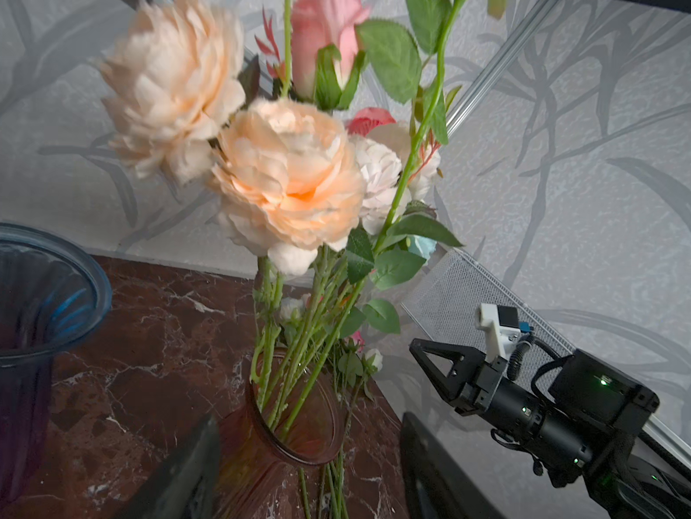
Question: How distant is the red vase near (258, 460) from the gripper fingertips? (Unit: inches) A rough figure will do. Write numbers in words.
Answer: seven inches

